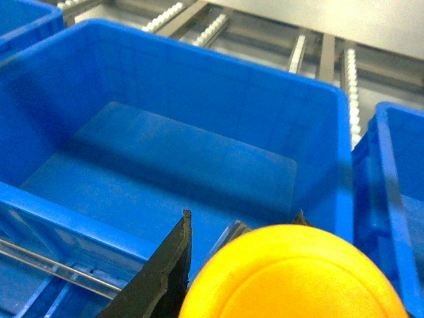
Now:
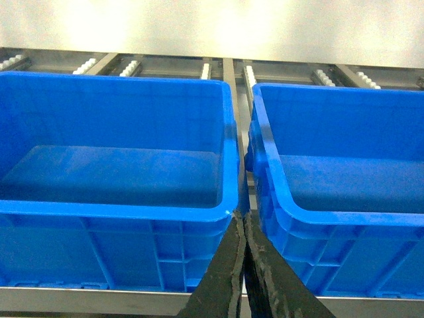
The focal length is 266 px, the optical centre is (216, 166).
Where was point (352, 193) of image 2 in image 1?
out of view
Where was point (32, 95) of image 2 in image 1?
[119, 51]
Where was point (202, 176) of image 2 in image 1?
[276, 187]
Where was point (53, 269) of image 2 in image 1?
[112, 270]
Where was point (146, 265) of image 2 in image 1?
hidden
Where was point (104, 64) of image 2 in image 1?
[192, 14]
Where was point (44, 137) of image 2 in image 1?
[121, 95]
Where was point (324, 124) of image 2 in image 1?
out of view
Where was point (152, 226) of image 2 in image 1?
hidden
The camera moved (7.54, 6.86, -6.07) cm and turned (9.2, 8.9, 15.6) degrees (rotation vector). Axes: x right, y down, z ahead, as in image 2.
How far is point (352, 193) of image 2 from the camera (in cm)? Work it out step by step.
Same point in image 1: out of view, so can't triangulate
Depth ≈ 50.5 cm
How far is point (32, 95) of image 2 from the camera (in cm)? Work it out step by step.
Same point in image 1: (119, 51)
Lens distortion: small
Without the rotation = (119, 51) rotated by (-9.2, -8.9, -15.6) degrees = (52, 128)
Parallax in y = 128 - 95 = 33 px
Pixels from centre = 128 - 166 = -38 px
Depth = (focal length * move down - pixels from centre * move ahead) / parallax = (266 * 6.86 - (-38) * (-6.07)) / 33 = (1824.76 - 230.66) / 33 = 1594.1 / 33 = 48.3 cm
